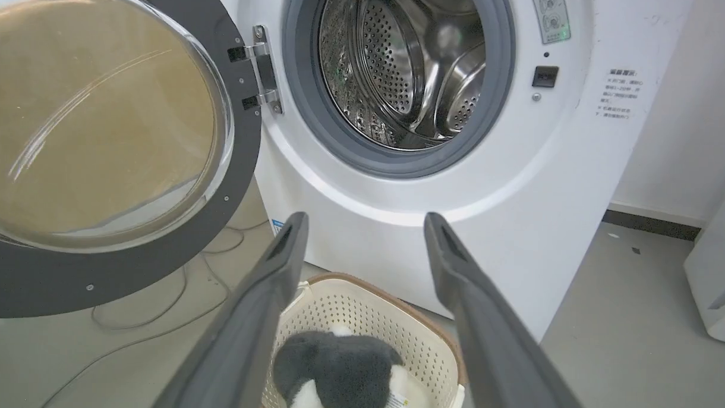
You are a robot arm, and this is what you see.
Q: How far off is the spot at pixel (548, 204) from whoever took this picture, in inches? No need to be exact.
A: 14
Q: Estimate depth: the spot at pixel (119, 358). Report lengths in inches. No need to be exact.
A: 23
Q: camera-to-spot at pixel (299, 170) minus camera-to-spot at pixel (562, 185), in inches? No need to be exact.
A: 9
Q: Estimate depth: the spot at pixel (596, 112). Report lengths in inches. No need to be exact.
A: 11
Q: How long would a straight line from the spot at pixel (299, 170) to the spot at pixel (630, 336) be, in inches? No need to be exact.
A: 28
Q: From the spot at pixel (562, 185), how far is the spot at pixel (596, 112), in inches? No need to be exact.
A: 4
